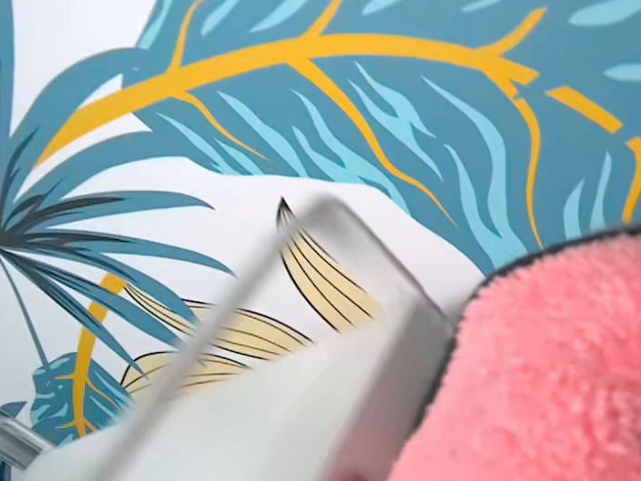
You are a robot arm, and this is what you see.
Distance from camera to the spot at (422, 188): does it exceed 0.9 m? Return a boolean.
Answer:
False
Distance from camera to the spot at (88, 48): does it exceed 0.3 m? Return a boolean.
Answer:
True
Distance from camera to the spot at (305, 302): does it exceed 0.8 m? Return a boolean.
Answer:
False
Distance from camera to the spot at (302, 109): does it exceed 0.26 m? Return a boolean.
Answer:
True
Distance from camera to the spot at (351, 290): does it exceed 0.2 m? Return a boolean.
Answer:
True
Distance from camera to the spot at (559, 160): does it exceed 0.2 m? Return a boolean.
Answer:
True
